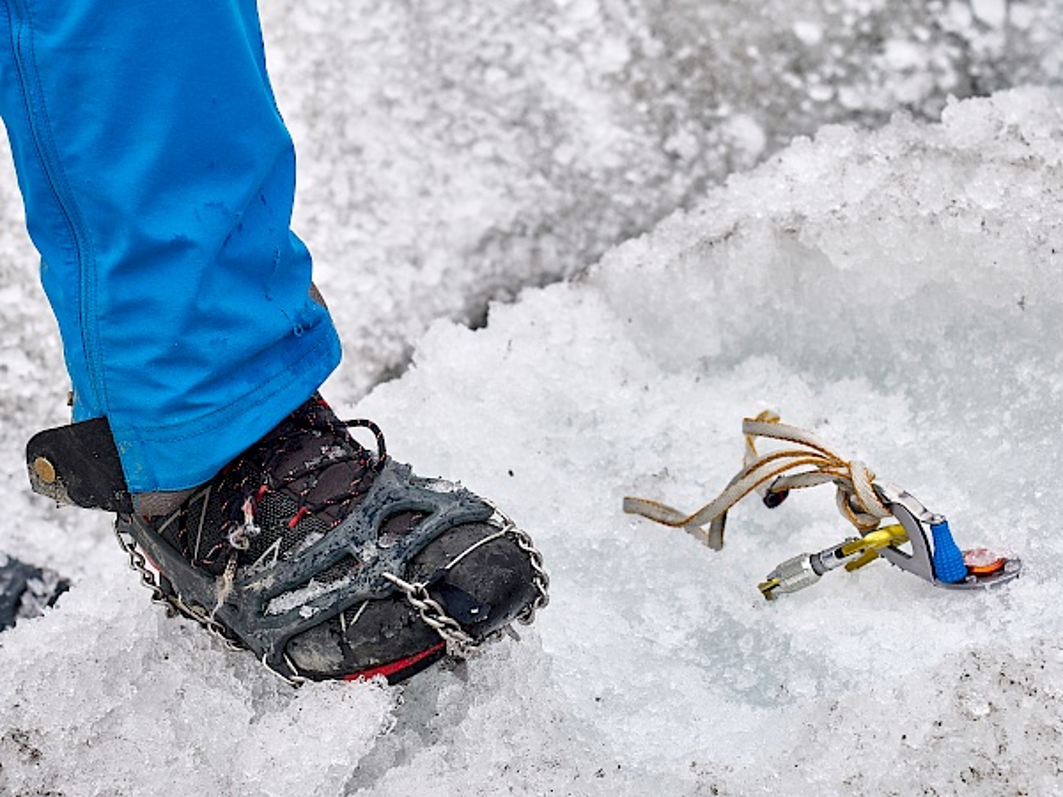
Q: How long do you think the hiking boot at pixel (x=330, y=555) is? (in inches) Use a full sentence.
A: In the real world, the longest dimension of the hiking boot at pixel (x=330, y=555) is about 11.7 in.
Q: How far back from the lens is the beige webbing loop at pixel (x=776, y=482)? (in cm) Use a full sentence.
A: Measured from the camera, the beige webbing loop at pixel (x=776, y=482) is 110.3 cm away.
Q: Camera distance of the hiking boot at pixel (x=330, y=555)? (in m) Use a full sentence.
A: Looking through the camera, the hiking boot at pixel (x=330, y=555) is about 0.998 m away.
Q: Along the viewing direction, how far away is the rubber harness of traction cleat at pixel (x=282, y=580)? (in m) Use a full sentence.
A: Along the camera's viewing axis, the rubber harness of traction cleat at pixel (x=282, y=580) is 0.999 m out.
